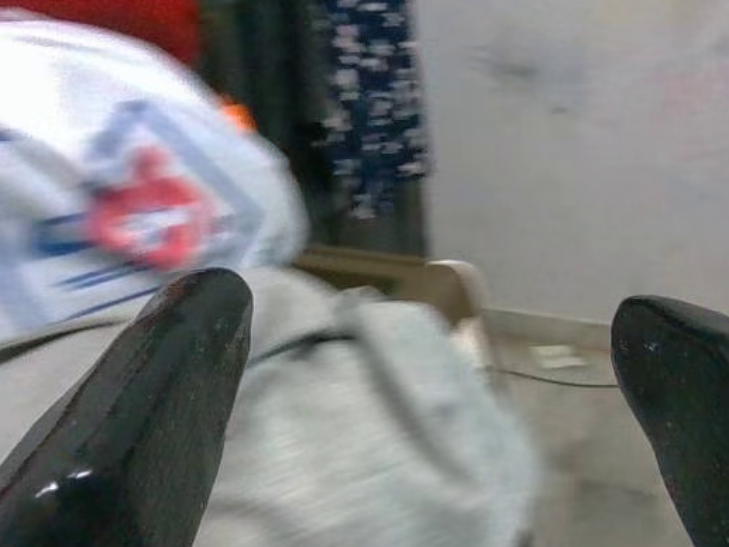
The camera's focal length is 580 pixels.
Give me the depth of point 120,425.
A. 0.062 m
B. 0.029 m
A.
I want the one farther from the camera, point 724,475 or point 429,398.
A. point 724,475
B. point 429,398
B.
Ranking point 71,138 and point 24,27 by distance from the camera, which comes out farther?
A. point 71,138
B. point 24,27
B.
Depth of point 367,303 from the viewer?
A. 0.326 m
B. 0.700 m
A.
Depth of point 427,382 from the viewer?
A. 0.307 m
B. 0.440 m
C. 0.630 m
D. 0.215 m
A.
